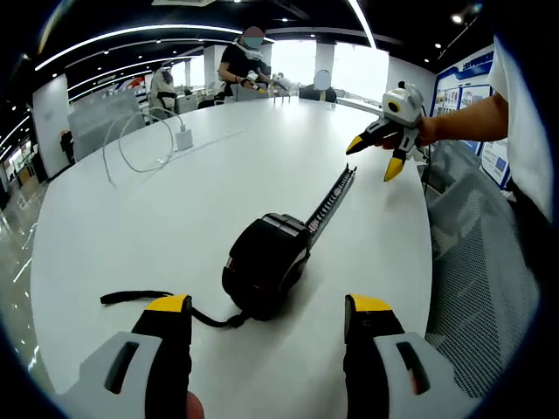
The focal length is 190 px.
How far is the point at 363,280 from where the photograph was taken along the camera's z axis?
7.64 inches

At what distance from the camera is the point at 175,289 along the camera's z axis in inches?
6.76

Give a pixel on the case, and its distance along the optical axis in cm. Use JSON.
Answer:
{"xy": [266, 263], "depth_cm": 12.0}

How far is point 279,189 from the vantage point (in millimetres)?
325

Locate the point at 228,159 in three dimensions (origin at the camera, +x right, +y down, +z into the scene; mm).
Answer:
(-109, -124, 413)

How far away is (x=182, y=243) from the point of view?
22.1 cm

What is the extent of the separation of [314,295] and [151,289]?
0.606 ft

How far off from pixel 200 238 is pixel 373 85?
5.781 meters

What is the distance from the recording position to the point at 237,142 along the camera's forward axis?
0.499m

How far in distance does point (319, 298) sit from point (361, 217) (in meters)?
0.162

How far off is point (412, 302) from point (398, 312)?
0.030 m

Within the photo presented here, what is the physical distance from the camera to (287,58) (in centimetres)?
423.4

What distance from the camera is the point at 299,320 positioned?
0.159 m

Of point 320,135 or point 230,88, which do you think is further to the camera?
point 230,88

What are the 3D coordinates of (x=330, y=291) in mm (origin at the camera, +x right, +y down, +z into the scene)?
(62, 88, 185)

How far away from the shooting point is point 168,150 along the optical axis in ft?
1.511

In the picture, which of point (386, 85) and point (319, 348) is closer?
point (319, 348)

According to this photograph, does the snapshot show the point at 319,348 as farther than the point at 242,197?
No
